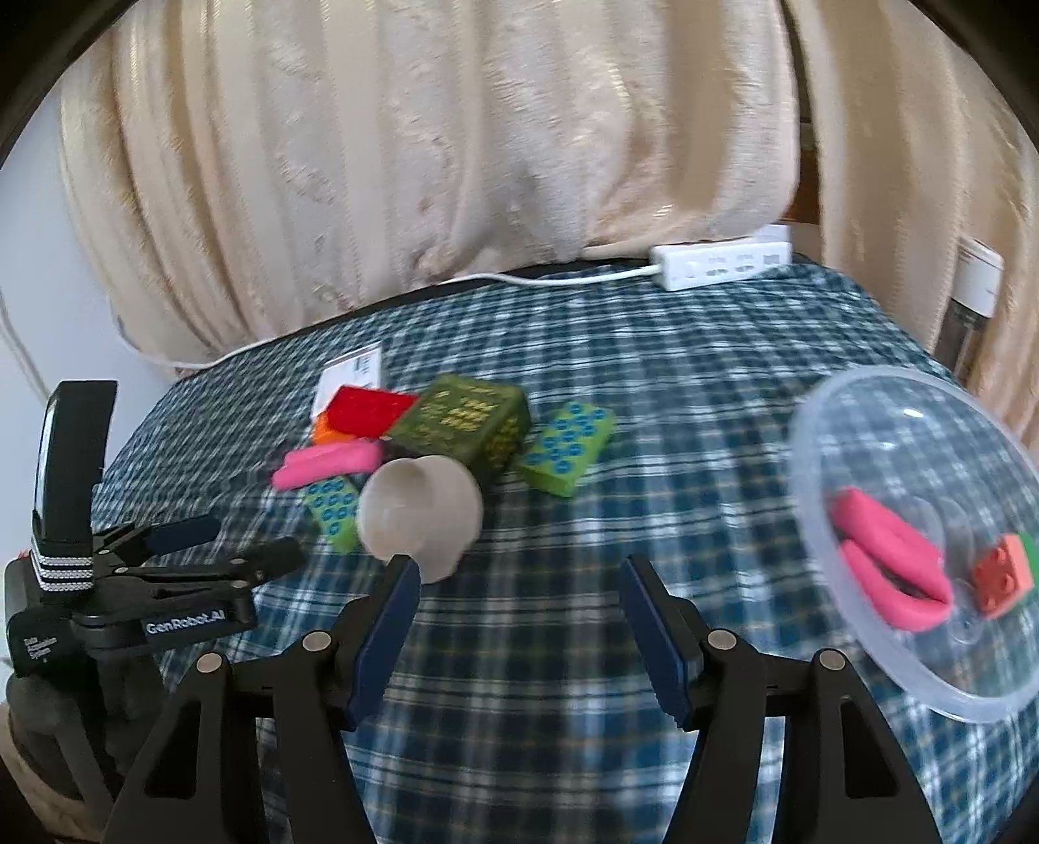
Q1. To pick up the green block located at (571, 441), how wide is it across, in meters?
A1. Around 0.034 meters.

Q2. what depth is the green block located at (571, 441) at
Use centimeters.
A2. Around 21.7 centimeters.

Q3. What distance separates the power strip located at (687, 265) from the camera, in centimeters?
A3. Around 35.5 centimeters.

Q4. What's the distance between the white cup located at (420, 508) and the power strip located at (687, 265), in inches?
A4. Around 14.0 inches.

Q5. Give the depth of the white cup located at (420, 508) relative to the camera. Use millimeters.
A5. Around 179 millimeters.

